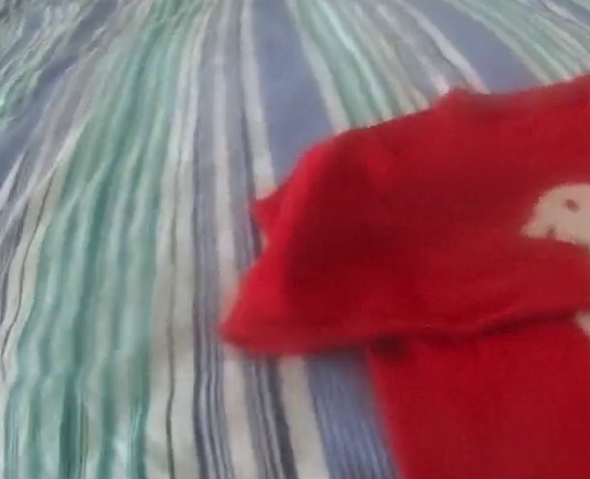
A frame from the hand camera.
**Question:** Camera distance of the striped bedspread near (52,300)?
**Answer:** 33.4 centimeters.

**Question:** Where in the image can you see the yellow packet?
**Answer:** No yellow packet in this image.

